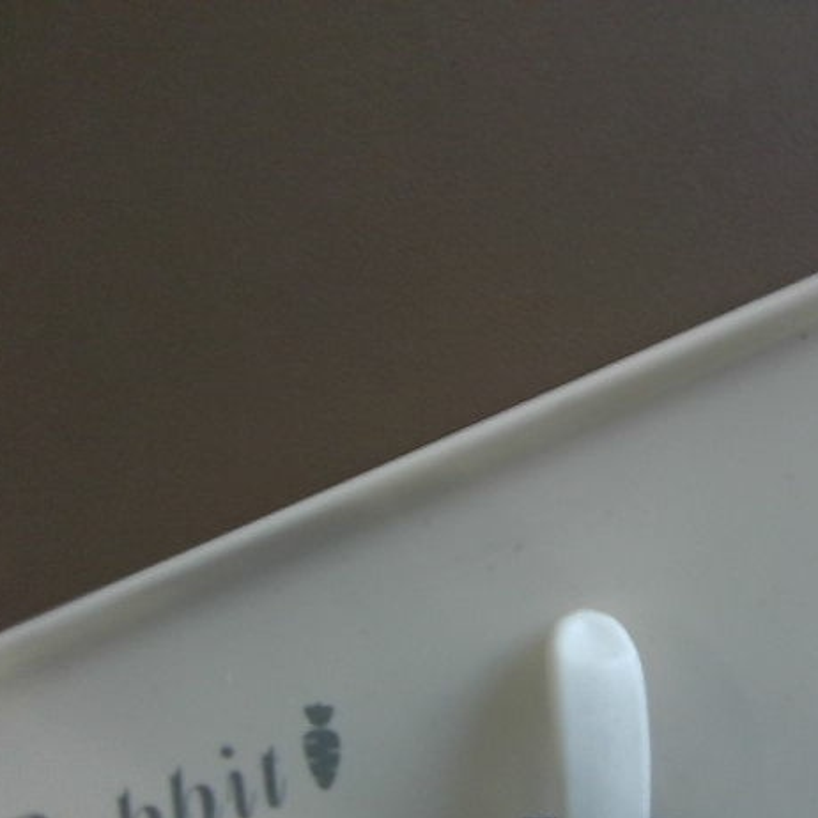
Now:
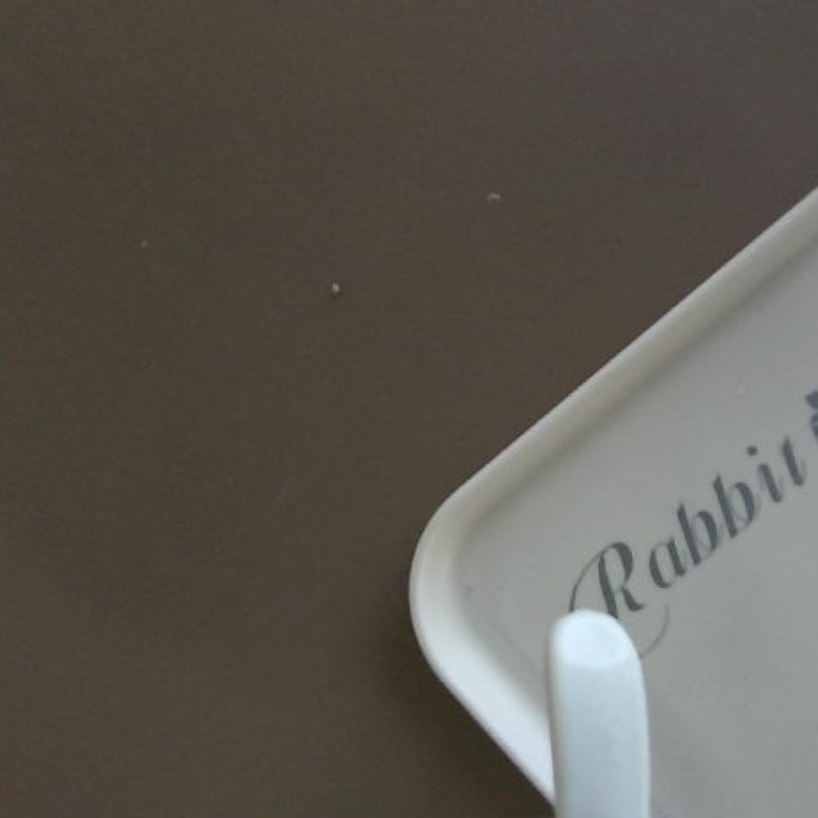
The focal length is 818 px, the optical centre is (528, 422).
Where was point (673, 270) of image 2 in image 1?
[187, 505]
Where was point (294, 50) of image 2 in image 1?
out of view
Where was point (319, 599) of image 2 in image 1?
out of view
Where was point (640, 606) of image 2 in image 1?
out of view
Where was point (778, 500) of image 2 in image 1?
[244, 817]
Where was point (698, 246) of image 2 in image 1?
[224, 487]
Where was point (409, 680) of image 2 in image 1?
out of view
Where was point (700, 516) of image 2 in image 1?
[146, 810]
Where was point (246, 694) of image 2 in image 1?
out of view
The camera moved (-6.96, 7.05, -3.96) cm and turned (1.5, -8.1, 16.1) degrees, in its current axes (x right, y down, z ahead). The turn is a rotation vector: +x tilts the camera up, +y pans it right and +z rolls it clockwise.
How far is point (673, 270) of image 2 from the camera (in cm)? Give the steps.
In image 1: (187, 505)
Lens distortion: small
Without the rotation = (187, 505) rotated by (-1.5, 8.1, -16.1) degrees = (351, 594)
Disparity in y = 594 - 270 = 324 px
Pixels from centre = 594 - 422 = 172 px
Depth = (focal length × move down - pixels from centre × move ahead) / disparity = (818 × 7.05 - 172 × (-3.96)) / 324 = (5766.9 - (-681.12)) / 324 = 6448.02 / 324 = 19.9 cm
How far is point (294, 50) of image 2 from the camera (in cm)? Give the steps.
In image 1: out of view, so can't triangulate
Estimated depth ≈ 20.2 cm
